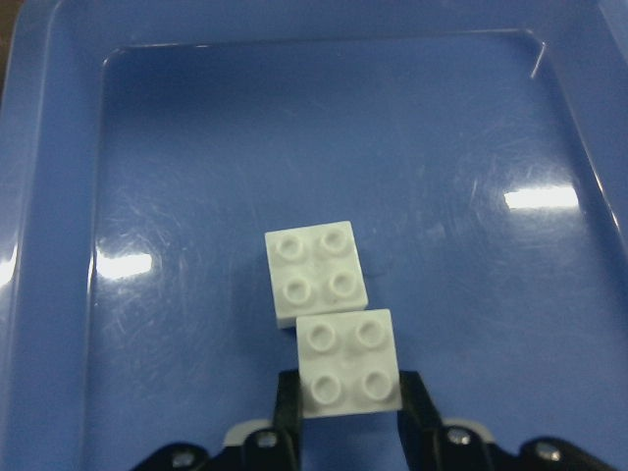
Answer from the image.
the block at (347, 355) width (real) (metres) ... 0.031
